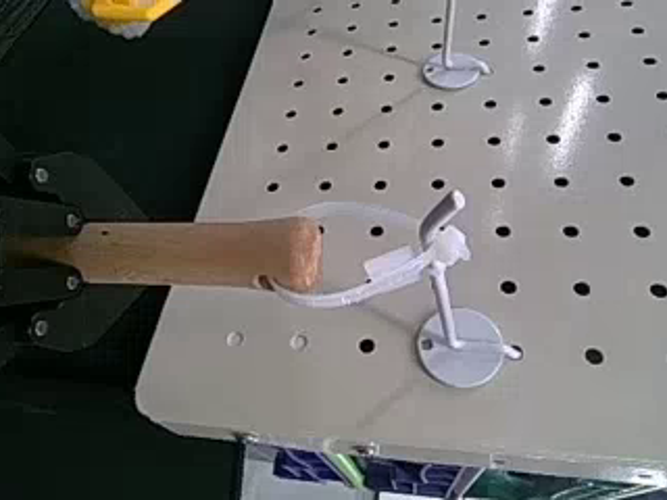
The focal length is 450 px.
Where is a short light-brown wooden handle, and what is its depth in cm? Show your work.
Pixel: (203, 253)
Opposite edges: (3, 255), (322, 255)
Span in pixels = 322 - 3 = 319 px
True span ≈ 8.0 cm
Distance from the camera = focal length · true span / span in pixels = 450 · 8.0 / 319 = 11.3 cm
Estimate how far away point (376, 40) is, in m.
0.301
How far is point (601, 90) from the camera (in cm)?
24.3
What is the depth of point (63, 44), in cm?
40.6
